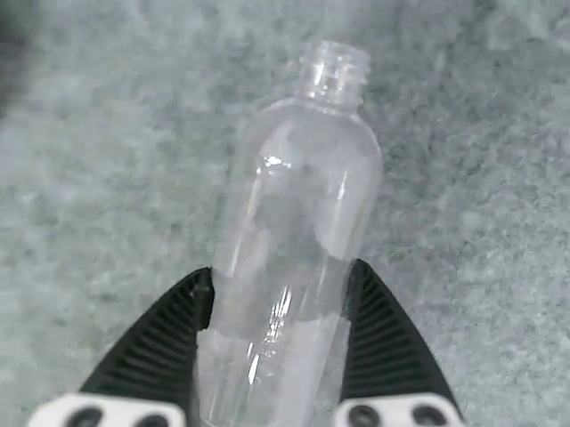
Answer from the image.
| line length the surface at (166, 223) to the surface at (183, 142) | 1.4 inches |
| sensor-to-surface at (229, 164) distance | 6.2 inches |
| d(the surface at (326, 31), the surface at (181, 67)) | 2.1 inches |
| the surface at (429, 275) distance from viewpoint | 6.9 inches |
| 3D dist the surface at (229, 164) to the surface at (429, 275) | 3.9 inches |
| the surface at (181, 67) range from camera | 5.8 inches |
